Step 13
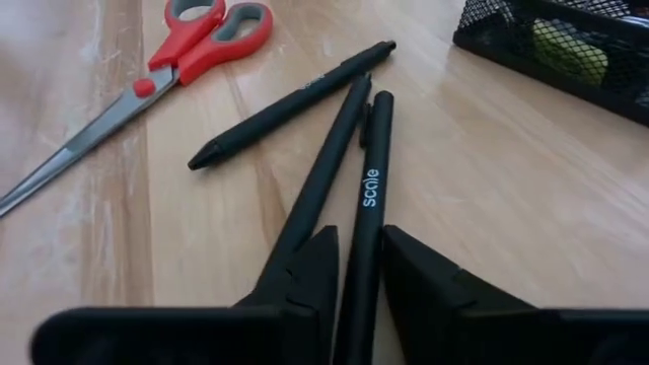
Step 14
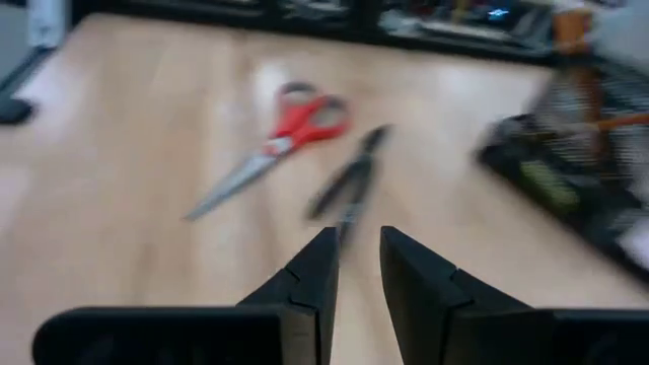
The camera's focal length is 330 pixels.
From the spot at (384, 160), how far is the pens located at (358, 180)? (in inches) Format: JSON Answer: {"answer_in": 1.7}
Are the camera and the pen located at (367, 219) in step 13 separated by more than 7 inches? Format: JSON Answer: {"answer": false}
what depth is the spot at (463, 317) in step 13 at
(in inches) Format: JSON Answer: {"answer_in": 2.2}
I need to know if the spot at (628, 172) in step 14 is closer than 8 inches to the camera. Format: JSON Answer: {"answer": false}
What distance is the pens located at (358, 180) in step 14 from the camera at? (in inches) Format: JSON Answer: {"answer_in": 9.7}
